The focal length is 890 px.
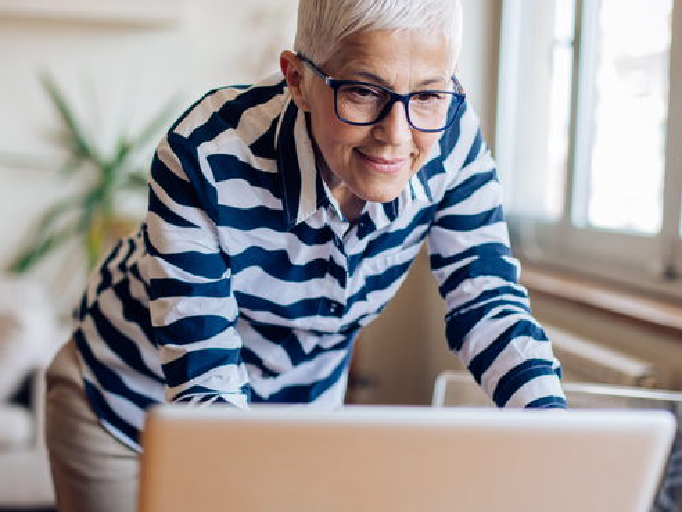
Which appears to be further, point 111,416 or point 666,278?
point 666,278

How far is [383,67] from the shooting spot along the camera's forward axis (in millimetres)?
960

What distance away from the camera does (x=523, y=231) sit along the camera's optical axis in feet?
11.9

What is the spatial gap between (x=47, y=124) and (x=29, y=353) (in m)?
1.33

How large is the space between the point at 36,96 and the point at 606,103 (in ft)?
8.64

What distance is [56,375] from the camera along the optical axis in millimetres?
1472

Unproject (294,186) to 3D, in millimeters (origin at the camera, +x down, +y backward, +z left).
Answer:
(-90, -1152, 60)

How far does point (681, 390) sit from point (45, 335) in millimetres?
2398

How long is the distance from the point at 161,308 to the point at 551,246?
253cm

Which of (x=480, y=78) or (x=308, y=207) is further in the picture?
(x=480, y=78)

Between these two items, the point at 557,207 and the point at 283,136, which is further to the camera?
the point at 557,207

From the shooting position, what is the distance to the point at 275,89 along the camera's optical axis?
49.0 inches

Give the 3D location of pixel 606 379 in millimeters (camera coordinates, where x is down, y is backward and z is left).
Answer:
(307, -2226, -658)

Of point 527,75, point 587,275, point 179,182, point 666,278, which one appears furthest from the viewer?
point 527,75

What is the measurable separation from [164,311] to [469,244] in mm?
443

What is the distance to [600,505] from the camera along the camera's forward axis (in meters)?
0.64

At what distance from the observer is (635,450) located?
0.62 metres

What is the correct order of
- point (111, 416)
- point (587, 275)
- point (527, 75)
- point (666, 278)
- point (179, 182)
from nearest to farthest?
point (179, 182) → point (111, 416) → point (666, 278) → point (587, 275) → point (527, 75)

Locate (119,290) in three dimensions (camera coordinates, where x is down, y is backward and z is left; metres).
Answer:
(0.05, -1.39, 0.35)

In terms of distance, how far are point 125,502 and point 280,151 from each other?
674mm

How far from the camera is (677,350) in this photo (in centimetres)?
211

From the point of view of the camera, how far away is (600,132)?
307 cm

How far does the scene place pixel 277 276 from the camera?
46.9 inches
